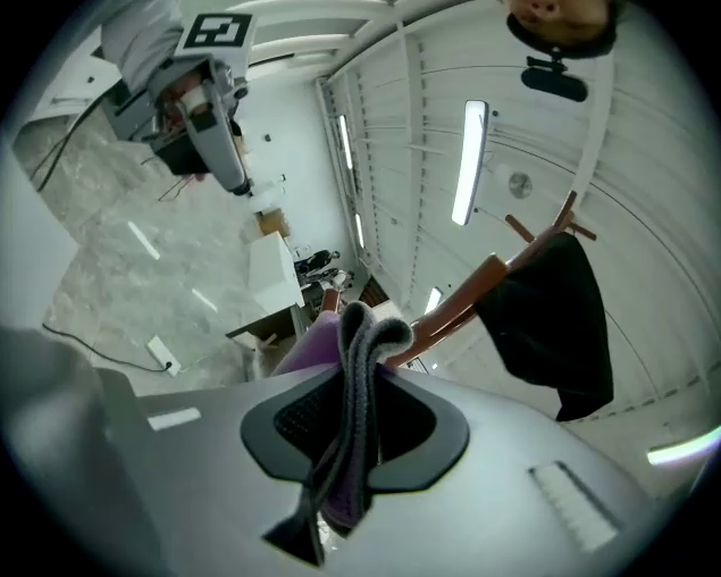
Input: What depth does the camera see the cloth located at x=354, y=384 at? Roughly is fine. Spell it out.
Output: eight centimetres
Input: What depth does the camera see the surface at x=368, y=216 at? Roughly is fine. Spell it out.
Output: four hundred twelve centimetres
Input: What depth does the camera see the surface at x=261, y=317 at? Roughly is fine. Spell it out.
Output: two hundred fourteen centimetres
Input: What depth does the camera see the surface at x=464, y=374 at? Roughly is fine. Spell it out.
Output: three hundred fourteen centimetres
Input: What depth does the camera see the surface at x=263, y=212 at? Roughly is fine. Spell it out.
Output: four hundred fourteen centimetres
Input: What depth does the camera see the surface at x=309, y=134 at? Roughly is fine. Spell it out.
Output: three hundred twenty-one centimetres
